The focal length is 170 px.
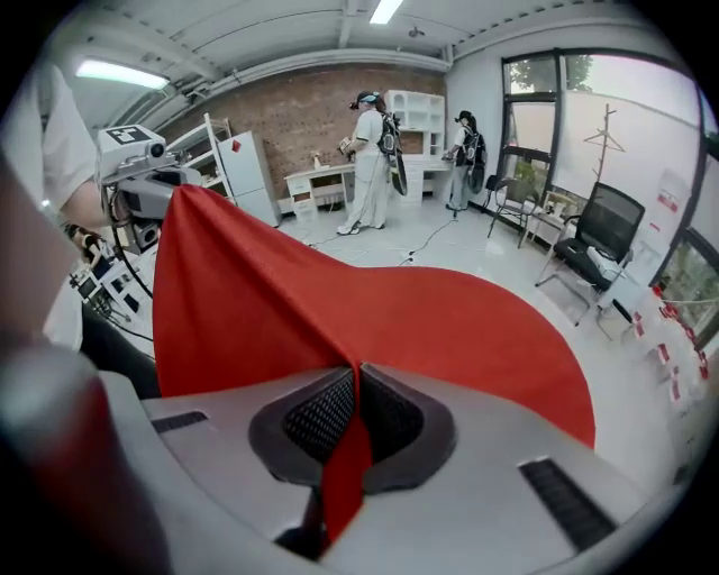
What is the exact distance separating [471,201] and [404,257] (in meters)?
2.160

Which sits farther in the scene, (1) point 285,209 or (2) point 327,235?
(1) point 285,209

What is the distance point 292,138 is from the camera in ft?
6.724

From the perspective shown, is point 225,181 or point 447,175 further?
point 447,175

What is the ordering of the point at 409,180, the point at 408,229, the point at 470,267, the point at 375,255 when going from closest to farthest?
1. the point at 470,267
2. the point at 375,255
3. the point at 408,229
4. the point at 409,180

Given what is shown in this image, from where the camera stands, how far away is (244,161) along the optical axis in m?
1.709

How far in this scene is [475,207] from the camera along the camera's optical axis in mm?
2395

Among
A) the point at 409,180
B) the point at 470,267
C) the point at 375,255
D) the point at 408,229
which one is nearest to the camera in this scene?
the point at 470,267

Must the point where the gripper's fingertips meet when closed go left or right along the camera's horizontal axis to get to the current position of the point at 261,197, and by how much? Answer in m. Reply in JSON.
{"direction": "left", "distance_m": 1.523}

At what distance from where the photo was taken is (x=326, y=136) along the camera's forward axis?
7.017ft

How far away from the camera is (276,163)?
2242 millimetres

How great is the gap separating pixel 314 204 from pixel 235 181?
4.063 ft

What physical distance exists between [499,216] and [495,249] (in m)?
1.059

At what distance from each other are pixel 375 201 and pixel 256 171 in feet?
5.778

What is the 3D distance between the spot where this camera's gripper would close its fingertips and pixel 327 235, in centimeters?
207.6

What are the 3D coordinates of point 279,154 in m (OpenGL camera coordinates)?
(-1.402, 2.190, -2.158)

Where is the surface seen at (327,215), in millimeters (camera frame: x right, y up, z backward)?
(-608, 1188, -2574)

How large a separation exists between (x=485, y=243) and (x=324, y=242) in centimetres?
181.5

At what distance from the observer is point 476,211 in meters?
2.313

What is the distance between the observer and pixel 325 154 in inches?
91.69

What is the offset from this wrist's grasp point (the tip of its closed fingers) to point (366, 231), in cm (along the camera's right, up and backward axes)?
(2.9, 73.7, -187.7)

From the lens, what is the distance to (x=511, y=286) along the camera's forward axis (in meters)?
1.094

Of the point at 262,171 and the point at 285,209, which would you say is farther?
the point at 285,209

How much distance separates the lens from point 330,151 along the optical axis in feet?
7.578

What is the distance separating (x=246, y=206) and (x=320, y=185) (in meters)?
1.220

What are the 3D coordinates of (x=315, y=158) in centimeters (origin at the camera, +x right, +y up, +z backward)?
(-81.1, 210.7, -229.4)
